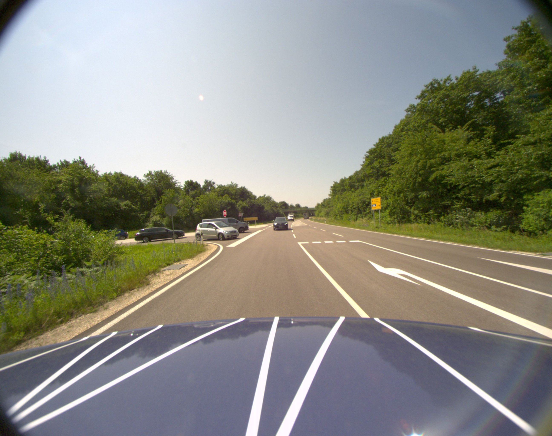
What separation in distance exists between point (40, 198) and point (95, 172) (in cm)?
855

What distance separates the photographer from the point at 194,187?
212 ft

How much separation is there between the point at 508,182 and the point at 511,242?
4.81 meters

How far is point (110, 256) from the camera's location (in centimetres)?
876

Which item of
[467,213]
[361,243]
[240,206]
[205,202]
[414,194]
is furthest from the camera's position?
[240,206]

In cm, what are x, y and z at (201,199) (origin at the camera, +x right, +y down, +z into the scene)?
(-1669, -451, 4285)

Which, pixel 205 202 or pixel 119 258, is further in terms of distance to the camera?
pixel 205 202

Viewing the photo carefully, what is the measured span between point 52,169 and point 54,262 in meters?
47.0

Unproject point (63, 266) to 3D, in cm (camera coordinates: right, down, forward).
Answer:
(-729, 158, 661)

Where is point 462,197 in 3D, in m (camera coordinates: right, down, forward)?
(14.47, -1.81, 15.12)

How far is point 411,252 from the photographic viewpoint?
27.6 ft

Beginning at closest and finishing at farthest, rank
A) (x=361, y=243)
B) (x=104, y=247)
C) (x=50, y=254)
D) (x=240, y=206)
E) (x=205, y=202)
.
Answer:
(x=50, y=254) → (x=104, y=247) → (x=361, y=243) → (x=205, y=202) → (x=240, y=206)

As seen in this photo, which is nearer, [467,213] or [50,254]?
[50,254]

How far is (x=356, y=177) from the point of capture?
204 feet

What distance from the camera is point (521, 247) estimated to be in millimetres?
7847

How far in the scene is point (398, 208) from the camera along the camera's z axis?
73.6 ft

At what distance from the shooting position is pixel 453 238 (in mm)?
11376

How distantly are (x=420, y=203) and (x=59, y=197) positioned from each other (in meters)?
51.3

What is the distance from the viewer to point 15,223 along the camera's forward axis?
83.7 ft

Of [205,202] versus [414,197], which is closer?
[414,197]

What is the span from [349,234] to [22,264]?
59.4ft

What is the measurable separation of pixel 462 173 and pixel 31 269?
24.7 metres

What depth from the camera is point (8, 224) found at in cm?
2536
